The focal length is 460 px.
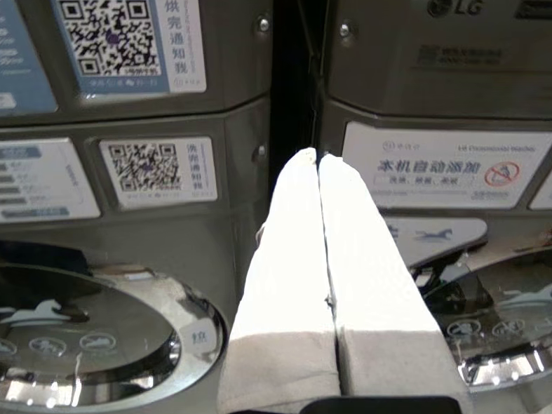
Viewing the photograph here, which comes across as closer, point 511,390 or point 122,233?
point 122,233

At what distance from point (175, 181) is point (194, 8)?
0.577 feet

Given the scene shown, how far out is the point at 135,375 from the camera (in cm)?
79.8

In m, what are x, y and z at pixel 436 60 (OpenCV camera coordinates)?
(0.122, -0.112, 0.348)

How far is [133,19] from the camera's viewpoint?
0.32 metres

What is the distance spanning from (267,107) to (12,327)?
1.693ft

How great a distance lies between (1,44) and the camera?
12.45 inches

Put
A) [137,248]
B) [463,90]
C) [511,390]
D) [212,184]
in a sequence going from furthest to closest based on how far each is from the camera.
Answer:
[511,390]
[137,248]
[212,184]
[463,90]

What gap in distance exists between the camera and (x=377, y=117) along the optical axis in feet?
1.29

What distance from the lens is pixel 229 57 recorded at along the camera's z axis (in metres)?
0.35

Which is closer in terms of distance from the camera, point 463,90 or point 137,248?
point 463,90

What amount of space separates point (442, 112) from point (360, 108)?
0.228 feet

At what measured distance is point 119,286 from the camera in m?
0.59

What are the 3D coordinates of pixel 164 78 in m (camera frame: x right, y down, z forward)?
(-0.087, -0.100, 0.355)

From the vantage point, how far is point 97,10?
309mm

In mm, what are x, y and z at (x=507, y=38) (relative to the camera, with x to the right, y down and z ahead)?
(170, -123, 333)

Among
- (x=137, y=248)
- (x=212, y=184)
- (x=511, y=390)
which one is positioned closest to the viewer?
(x=212, y=184)

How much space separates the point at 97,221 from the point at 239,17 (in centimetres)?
26.0

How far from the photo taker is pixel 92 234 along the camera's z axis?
486mm

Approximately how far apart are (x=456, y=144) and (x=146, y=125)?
275mm

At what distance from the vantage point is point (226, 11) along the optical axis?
0.33m

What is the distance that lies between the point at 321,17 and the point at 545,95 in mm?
196
